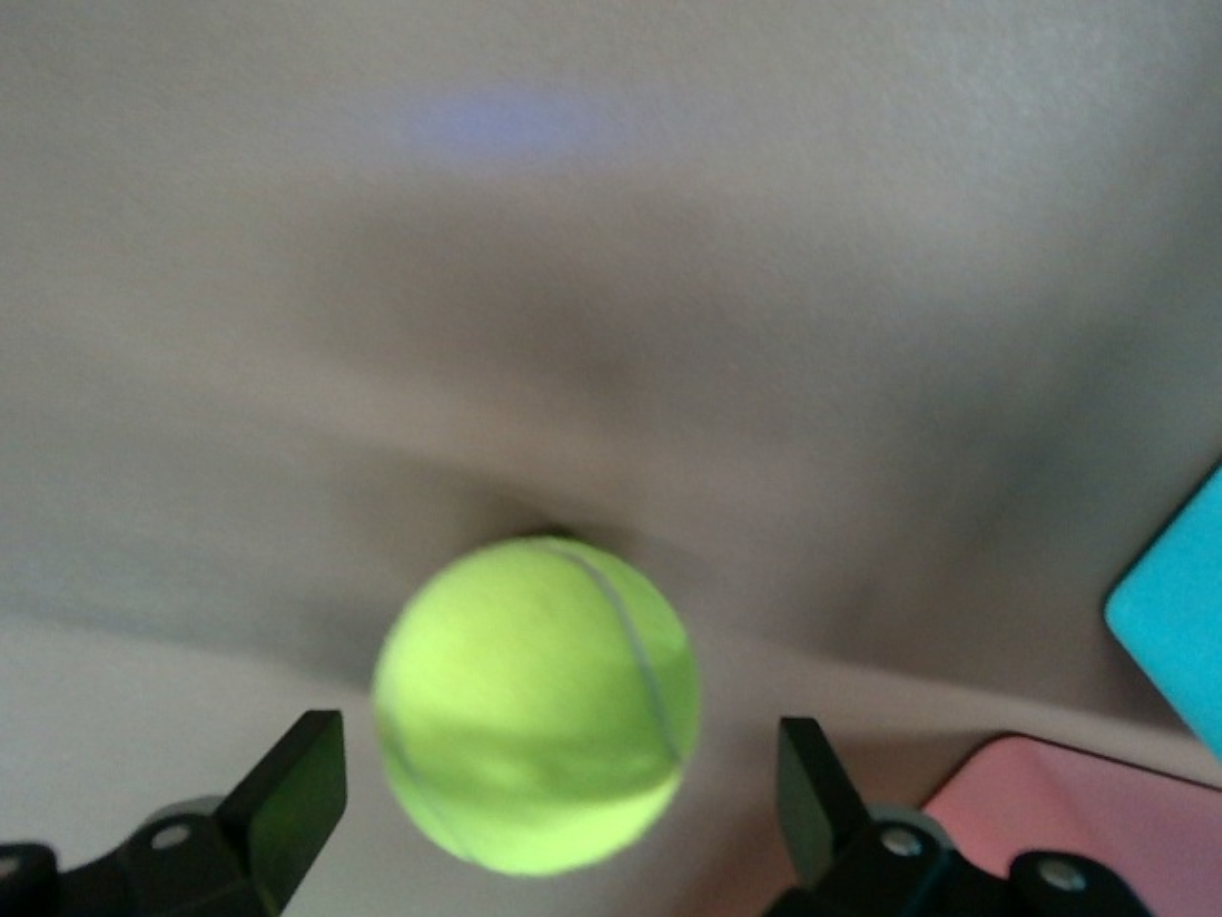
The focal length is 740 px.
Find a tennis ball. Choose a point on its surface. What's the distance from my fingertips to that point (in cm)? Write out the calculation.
Where the fingertips would meet: pixel (567, 730), depth: about 16.4 cm
Tennis ball: pixel (537, 686), depth: about 12.9 cm
Forward = object depth - fingertip depth = 12.9 - 16.4 = -3.5 cm
Right of the fingertips: about -0.3 cm
Down from the fingertips: about -2.0 cm
Distance = sqrt(forward^2 + right^2 + down^2) = sqrt((-3.5)^2 + (-0.3)^2 + (-2.0)^2) = 4.0 cm
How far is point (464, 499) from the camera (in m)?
0.15
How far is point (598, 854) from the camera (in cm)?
13.8
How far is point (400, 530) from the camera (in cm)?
15.6
